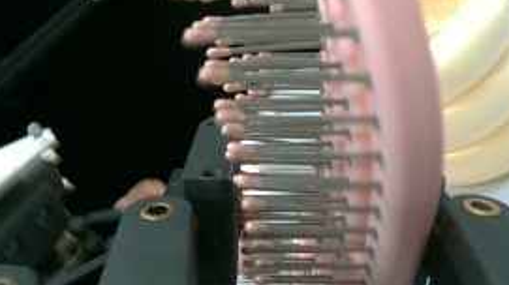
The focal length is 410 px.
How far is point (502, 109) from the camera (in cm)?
21.5
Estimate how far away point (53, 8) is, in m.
1.04
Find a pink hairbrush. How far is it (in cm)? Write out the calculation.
Position in the image: (340, 276)
Endpoints: (228, 157), (440, 114)
Apparent size = sqrt((440 - 228)^2 + (157 - 114)^2) = 216 px
Real size: about 4.2 cm
Depth = focal length * real size / apparent size = 410 * 4.2 / 216 = 8.0 cm
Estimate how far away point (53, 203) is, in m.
0.19
